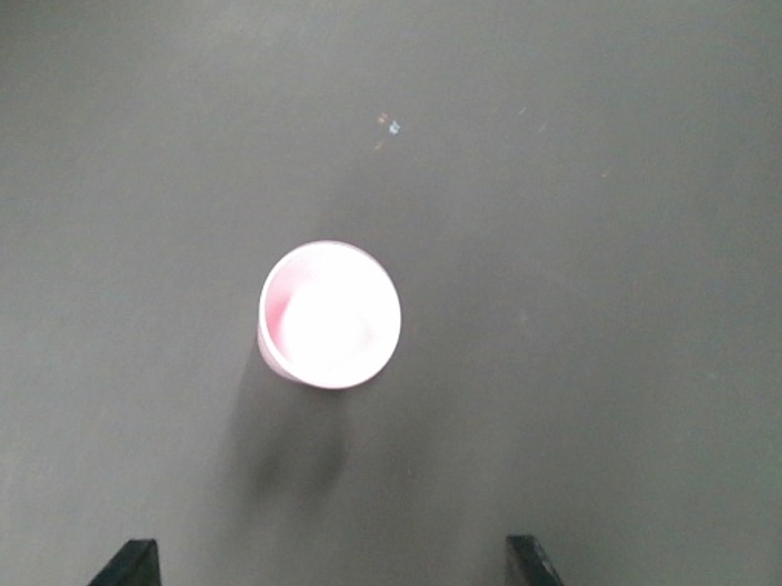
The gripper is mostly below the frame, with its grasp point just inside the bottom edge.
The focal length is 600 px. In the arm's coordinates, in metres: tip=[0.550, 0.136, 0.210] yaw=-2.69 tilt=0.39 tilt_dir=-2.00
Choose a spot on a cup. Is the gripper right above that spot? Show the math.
Cup: pixel (325, 339)
Spot straight below the gripper: (253, 507)
Offset right in the image: about 0.038 m
Offset up in the image: about 0.101 m
Image right, in the arm's axes = (cos(yaw), sin(yaw)) = (cos(-2.69), sin(-2.69)) = (-0.900, -0.436)
Image up, in the arm's axes = (-sin(yaw), cos(yaw)) = (0.436, -0.900)
Move = offset right * image right + offset up * image up = 0.038 * (-0.900, -0.436) + 0.101 * (0.436, -0.900) = (0.010, -0.107) m
Goal = tip + move = (0.550, 0.136) + (0.010, -0.107) = (0.560, 0.029) m
Length of the move = sqrt(0.010^2 + (-0.107)^2) = 0.107 m
Lined up (within 0.02 m)? 0.107 >= 0.02, so no
